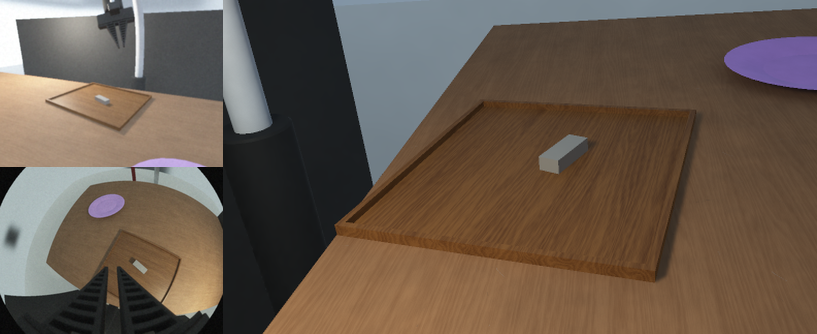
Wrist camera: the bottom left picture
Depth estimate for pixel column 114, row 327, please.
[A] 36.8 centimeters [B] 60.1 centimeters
A
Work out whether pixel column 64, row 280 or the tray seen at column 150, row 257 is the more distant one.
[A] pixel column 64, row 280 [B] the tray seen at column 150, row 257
A
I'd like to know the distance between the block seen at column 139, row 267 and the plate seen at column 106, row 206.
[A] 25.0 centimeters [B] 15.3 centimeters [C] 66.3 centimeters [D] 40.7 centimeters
D
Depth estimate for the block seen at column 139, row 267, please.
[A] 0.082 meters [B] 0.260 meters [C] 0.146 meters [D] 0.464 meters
B
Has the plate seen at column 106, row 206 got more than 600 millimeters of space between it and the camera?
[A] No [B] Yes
A
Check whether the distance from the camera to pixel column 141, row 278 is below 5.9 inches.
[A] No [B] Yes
A
